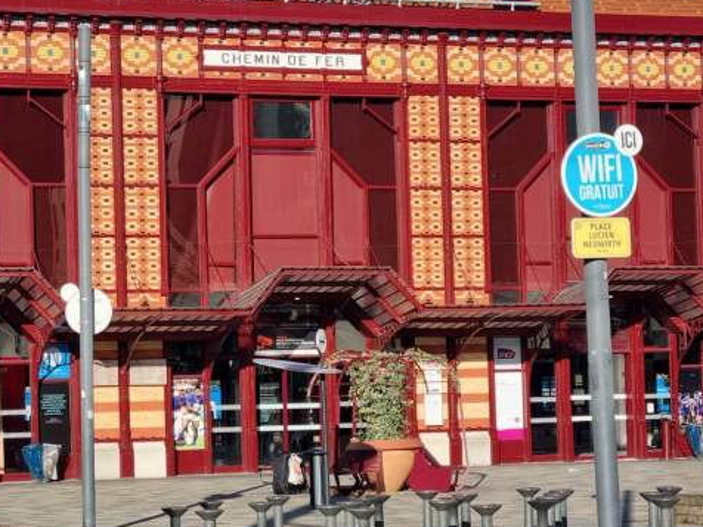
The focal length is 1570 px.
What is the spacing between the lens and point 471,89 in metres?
35.5

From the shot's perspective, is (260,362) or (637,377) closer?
(260,362)

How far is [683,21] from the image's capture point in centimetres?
3664

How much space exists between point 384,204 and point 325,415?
10189mm

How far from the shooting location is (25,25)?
32.5 m

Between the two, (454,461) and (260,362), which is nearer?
(260,362)

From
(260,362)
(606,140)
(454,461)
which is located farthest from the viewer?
(454,461)

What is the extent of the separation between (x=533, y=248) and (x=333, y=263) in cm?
481

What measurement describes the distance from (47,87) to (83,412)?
14483 millimetres

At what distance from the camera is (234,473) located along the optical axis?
110 ft

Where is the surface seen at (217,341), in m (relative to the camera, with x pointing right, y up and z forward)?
(-2.84, -1.66, 33.22)

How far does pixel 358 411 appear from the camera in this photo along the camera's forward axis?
26911mm

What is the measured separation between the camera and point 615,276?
111ft

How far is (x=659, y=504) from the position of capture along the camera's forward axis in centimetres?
1652

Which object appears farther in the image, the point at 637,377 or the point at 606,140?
the point at 637,377

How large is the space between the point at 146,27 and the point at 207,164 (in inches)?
125

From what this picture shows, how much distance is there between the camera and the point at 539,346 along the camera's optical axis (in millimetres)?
35273

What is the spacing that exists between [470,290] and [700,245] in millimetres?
5793

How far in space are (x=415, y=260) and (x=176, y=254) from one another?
534 centimetres

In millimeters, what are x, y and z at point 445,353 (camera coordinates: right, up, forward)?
(2078, -1999, 34811)

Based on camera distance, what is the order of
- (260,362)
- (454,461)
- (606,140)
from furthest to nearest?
(454,461)
(260,362)
(606,140)

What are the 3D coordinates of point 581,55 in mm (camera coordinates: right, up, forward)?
(1812, 1643, 12520)

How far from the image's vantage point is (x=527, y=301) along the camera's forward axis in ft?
116
